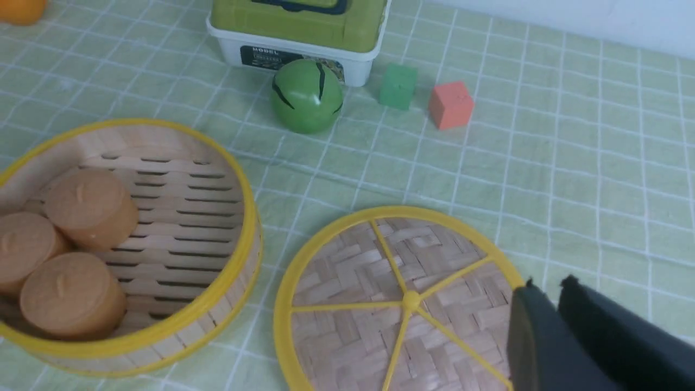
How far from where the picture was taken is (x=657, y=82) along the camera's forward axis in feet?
1.935

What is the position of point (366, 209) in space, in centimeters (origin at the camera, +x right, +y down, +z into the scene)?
(1.8, 1.0, 47.4)

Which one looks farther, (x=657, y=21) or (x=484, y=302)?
(x=657, y=21)

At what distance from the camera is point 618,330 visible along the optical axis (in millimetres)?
92

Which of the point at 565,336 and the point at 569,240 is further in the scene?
the point at 569,240

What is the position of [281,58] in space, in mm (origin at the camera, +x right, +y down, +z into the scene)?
(-76, -159, 560)

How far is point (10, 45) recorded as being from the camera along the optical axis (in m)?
0.612

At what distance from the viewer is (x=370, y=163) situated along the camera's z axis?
1.712 feet

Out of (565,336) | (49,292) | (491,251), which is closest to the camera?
(565,336)

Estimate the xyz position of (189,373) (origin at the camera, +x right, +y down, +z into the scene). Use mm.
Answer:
(-130, 143, 405)

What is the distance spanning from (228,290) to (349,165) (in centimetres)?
20.0

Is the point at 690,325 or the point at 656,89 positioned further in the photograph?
the point at 656,89

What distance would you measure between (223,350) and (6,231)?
7.47 inches

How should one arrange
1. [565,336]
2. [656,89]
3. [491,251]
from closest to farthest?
[565,336] < [491,251] < [656,89]

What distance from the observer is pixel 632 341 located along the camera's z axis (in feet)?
0.286

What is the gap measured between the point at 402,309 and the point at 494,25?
41.7 centimetres

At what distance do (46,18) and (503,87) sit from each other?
0.586 m

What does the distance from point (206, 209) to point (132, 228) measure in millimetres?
64

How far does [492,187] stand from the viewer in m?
0.508

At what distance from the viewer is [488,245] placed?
17.80 inches

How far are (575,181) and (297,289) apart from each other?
1.017 feet

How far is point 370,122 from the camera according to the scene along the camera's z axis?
55.2cm

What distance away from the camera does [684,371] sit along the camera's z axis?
0.248 feet
